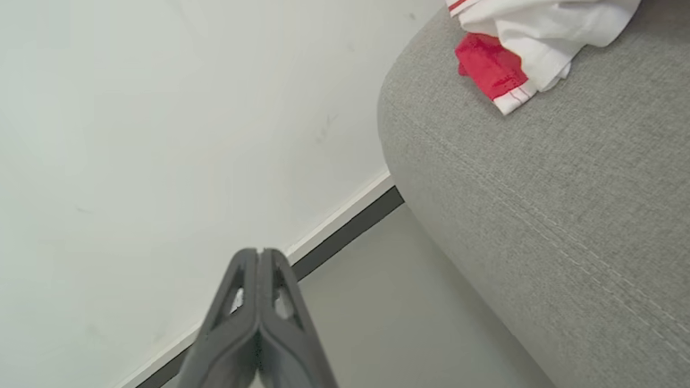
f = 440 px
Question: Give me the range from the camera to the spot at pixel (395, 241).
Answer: About 76.0 cm.

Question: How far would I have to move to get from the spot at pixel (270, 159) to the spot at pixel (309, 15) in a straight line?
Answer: About 21.3 cm.

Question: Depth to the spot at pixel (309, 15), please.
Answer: About 61.2 cm.

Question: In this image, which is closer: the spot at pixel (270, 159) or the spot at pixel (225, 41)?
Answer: The spot at pixel (225, 41).

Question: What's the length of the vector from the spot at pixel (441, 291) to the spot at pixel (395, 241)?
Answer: About 13.8 cm.

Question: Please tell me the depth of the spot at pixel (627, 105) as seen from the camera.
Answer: About 22.8 cm.

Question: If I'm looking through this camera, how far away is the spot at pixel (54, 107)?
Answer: About 55.2 cm.

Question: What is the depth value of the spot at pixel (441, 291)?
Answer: About 64.6 cm.

